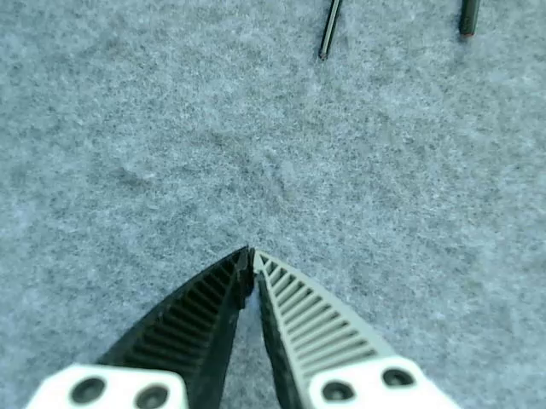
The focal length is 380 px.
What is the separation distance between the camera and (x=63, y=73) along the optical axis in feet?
0.46

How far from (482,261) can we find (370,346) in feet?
0.22

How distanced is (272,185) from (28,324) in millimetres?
102

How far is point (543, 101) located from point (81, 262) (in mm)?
180

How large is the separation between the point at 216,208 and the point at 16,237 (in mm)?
77

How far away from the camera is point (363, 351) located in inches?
3.41

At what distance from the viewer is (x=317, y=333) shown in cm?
9.3

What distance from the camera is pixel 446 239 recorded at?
132mm

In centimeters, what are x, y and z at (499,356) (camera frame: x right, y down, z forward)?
(7.7, 5.1, 13.1)

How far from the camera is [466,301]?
130 mm

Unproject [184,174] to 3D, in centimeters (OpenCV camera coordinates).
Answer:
(-3.1, -1.2, 13.4)

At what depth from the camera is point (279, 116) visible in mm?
139

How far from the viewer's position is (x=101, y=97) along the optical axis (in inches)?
5.42

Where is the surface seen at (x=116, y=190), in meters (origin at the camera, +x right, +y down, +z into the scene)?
(-0.059, -0.006, 0.146)

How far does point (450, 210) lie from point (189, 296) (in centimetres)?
9.2

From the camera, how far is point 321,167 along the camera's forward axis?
0.443ft

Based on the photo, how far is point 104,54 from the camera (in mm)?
140

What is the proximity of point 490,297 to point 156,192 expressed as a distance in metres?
0.12
